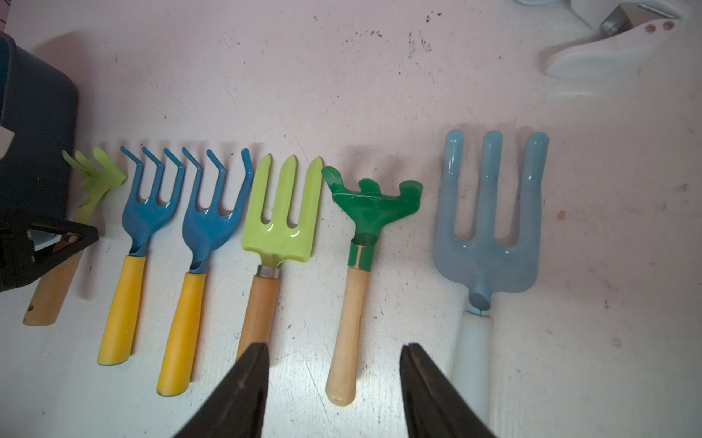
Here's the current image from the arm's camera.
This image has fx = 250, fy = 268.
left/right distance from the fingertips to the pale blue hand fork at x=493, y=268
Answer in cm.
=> I'd say 10.3 cm right.
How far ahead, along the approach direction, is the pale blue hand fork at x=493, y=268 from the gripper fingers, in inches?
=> Roughly 2.9 in ahead of the tips.
